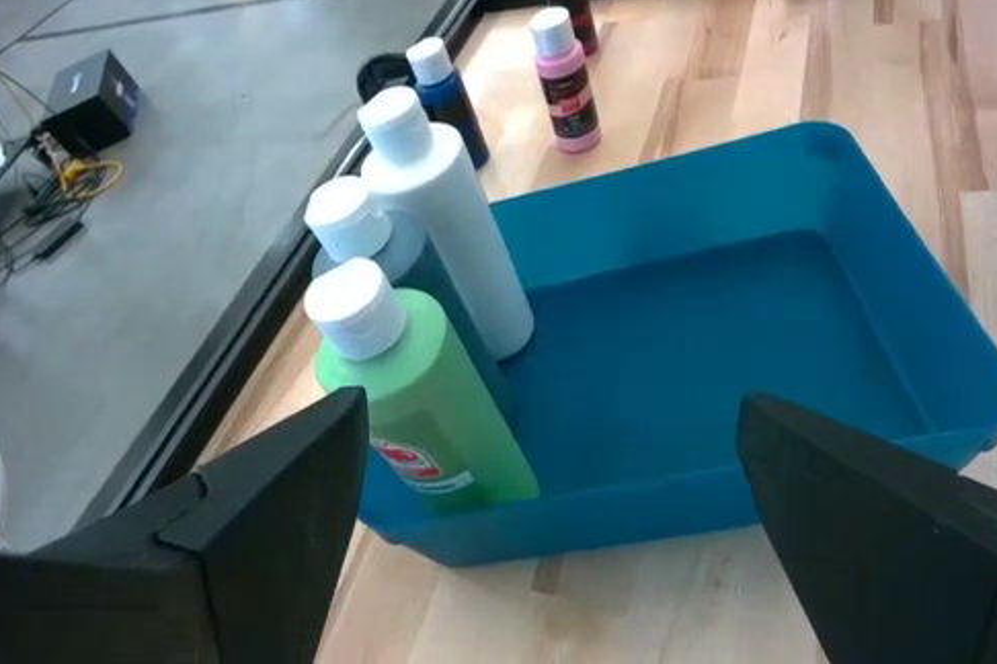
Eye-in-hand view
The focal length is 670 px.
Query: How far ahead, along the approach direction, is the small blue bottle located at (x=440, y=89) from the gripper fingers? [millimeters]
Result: Approx. 398 mm
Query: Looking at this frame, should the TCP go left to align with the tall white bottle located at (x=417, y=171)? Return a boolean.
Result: True
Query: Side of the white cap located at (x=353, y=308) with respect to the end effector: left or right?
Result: Left
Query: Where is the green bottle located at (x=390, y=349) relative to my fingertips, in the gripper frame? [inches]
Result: 1.8 in to the left, then 1.4 in down, then 4.2 in forward
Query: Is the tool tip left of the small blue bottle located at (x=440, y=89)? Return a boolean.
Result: False
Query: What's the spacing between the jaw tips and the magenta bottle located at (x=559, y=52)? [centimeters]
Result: Approx. 38.0 cm
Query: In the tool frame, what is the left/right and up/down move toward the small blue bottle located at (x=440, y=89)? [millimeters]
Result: 50 mm to the left, then 36 mm up
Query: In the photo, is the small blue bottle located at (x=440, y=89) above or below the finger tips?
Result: Above
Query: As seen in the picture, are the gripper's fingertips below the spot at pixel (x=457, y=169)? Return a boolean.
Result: True
